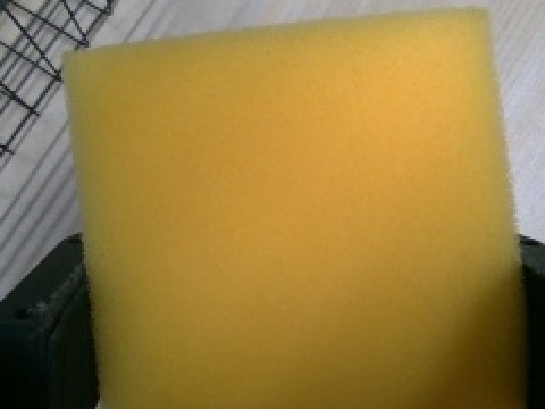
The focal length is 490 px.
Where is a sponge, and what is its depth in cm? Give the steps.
Location: (303, 260)
Opposite edges: (94, 295), (516, 247)
Span in pixels = sqrt((516 - 94)^2 + (295 - 247)^2) = 425 px
True span: about 6.3 cm
Distance = focal length * true span / span in pixels = 490 * 6.3 / 425 = 7.3 cm
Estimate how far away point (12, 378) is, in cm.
6.4
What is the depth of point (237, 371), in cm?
6.9
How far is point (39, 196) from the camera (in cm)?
14.9
